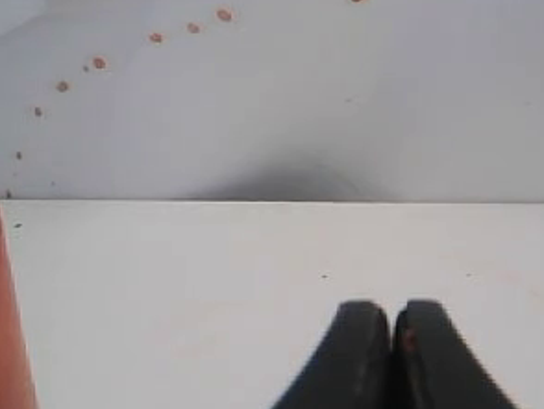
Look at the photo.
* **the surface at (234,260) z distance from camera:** 21.8 inches
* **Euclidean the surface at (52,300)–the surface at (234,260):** 4.0 inches
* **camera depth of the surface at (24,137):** 24.2 inches
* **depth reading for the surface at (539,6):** 20.9 inches
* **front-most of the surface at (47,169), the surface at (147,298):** The surface at (147,298)
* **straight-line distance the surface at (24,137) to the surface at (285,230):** 7.1 inches
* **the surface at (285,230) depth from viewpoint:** 22.9 inches
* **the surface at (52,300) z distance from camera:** 20.7 inches
